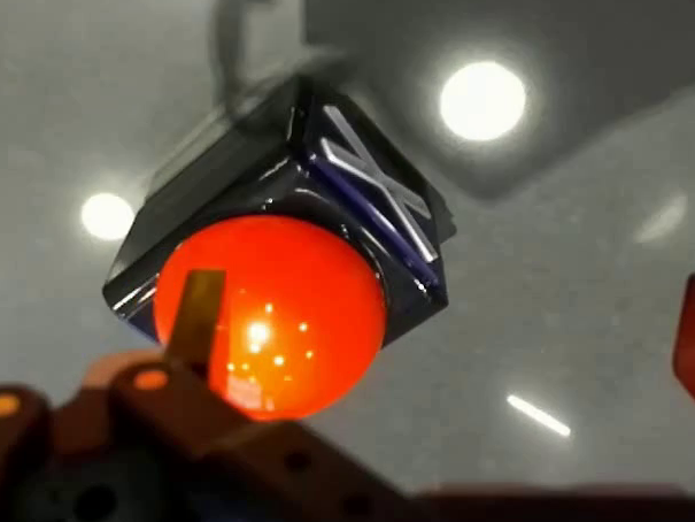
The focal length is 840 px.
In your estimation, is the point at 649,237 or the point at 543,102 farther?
the point at 649,237

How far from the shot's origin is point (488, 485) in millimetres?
491

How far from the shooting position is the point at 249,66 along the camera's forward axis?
0.36 metres

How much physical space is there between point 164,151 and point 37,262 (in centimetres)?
9.5

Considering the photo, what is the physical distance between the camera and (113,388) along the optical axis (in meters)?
0.11

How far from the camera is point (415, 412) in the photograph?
463 mm

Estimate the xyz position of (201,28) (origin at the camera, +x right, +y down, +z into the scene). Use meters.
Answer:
(-0.062, -0.099, 0.351)

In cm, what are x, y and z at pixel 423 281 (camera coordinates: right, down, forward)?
(2.8, 0.7, 32.3)

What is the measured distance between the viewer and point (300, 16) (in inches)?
13.69

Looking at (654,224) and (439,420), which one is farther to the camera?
(439,420)

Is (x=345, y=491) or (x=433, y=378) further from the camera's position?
(x=433, y=378)

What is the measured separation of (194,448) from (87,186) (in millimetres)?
320

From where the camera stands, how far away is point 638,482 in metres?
0.48

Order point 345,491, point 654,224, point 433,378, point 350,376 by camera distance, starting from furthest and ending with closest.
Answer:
point 433,378, point 654,224, point 350,376, point 345,491

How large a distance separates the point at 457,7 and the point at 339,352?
0.497 ft

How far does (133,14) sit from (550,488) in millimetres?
340

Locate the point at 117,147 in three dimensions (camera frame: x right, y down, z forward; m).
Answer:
(-0.106, -0.052, 0.382)

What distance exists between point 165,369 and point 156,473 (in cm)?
1.4

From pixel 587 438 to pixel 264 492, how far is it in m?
0.41

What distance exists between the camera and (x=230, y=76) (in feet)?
1.19

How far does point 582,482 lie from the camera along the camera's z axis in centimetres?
48.6

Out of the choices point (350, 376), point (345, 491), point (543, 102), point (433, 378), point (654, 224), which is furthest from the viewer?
point (433, 378)

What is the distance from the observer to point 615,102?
365 mm
